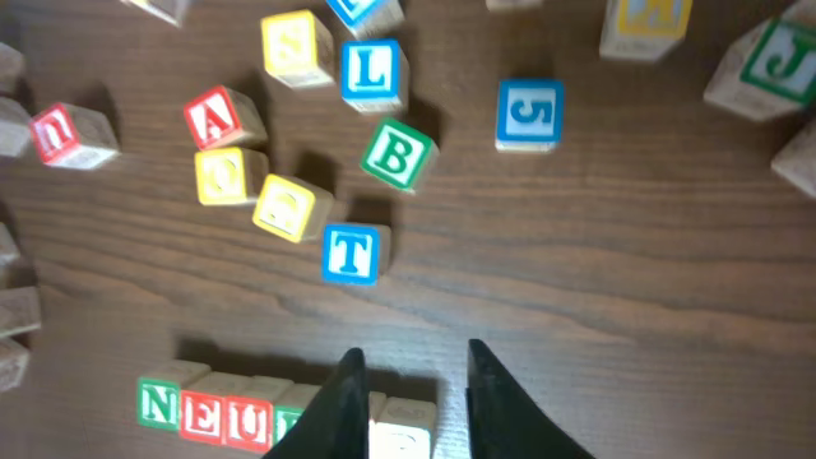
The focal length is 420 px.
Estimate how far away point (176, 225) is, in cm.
27.6
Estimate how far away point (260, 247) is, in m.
0.264
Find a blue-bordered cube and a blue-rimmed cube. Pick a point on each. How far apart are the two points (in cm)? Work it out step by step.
Blue-bordered cube: at (531, 97), depth ≈ 20.0 cm
Blue-rimmed cube: at (375, 77), depth ≈ 21.5 cm
Difference in the image plane ≈ 7.8 cm
Depth difference = 21.5 - 20.0 = 1.5 cm
Distance = √(difference in the image plane² + depth difference²) = √(7.8² + 1.5²) = 7.9 cm
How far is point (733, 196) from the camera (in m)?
0.211
